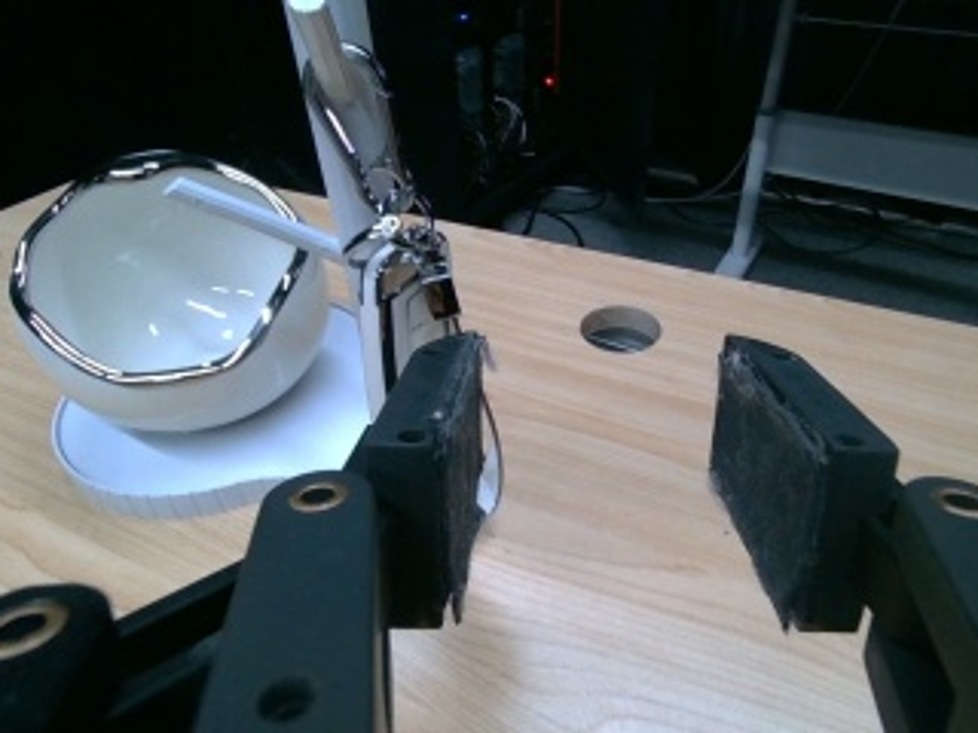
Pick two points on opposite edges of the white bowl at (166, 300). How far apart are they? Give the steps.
Actual size ≈ 12.5 cm
Opposite edges: (104, 175), (235, 420)
Size in pixels = √((235 - 104)² + (420 - 175)²) = 278 px
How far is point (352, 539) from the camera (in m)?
0.06
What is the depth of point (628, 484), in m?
0.31
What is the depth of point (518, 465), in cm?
32.4
